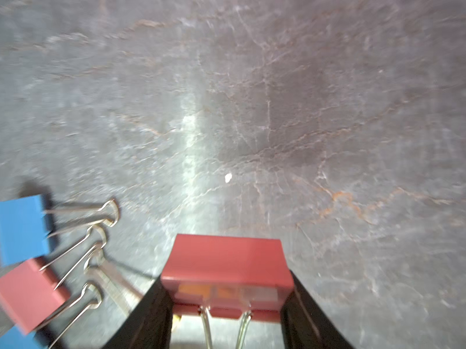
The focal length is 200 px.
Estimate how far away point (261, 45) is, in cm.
16.8
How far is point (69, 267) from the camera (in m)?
0.190
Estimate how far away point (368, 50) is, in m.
0.162
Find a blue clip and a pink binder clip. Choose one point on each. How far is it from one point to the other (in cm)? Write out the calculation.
Blue clip: pixel (23, 223), depth ≈ 17.5 cm
Pink binder clip: pixel (28, 292), depth ≈ 18.0 cm
Offset across the image ≈ 6.1 cm
Depth offset = 18.0 − 17.5 = 0.5 cm
Total distance = √(offset across the image² + depth offset²) = √(6.1² + 0.5²) = 6.1 cm
